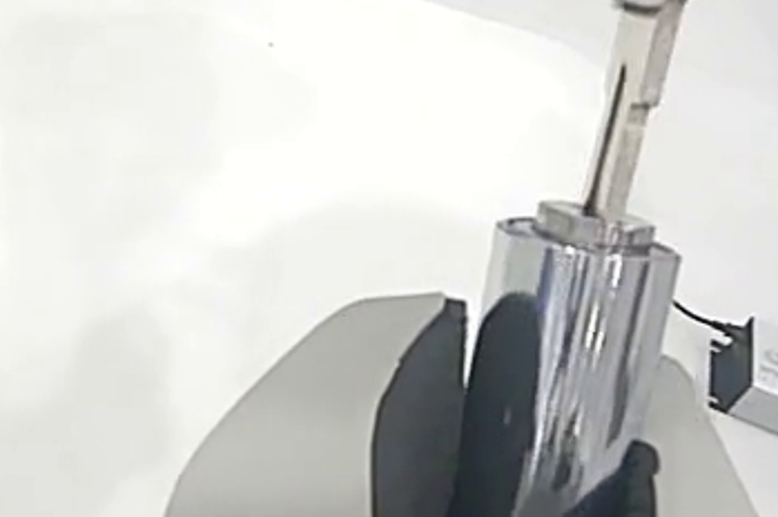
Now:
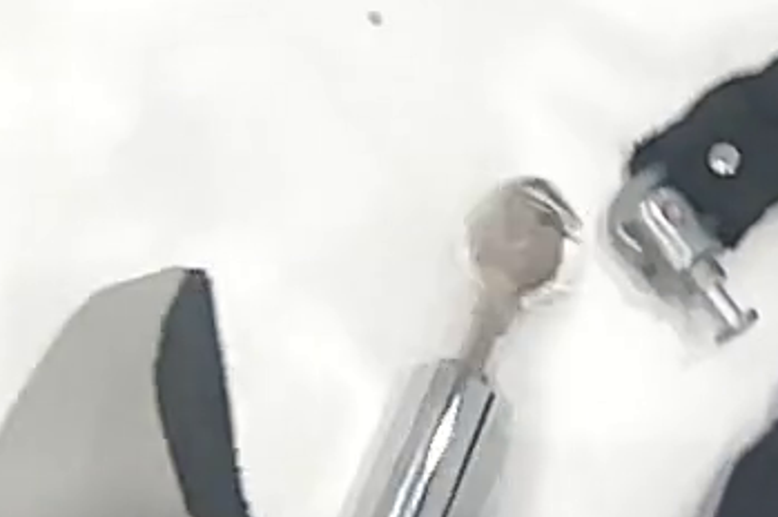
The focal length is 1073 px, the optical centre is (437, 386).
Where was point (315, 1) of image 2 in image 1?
out of view
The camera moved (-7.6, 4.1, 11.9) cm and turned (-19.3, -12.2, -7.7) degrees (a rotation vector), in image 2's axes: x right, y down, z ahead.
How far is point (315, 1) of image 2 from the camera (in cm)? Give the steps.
Match in image 1: out of view, so can't triangulate
Depth ≈ 24.5 cm
